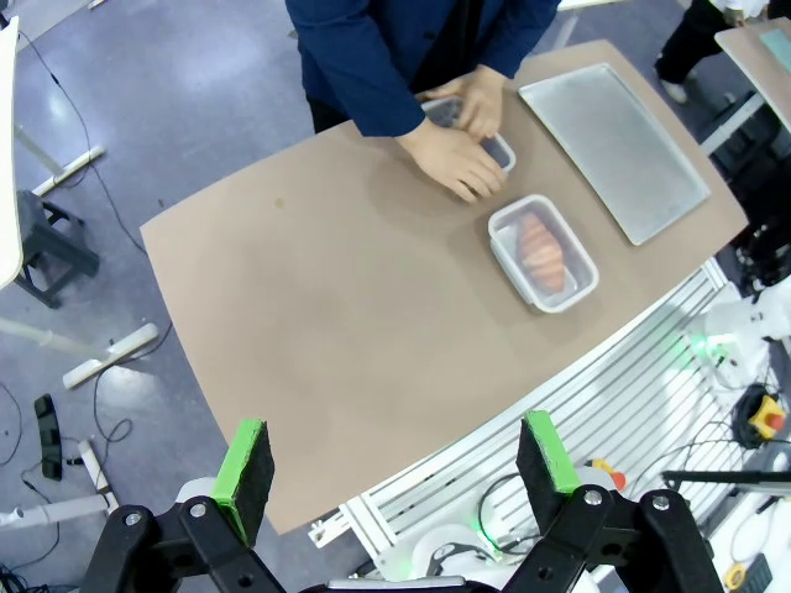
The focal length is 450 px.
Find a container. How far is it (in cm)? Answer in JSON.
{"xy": [541, 252], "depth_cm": 71.9}
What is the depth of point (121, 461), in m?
1.45
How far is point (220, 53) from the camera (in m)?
1.94
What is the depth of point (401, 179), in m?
0.79
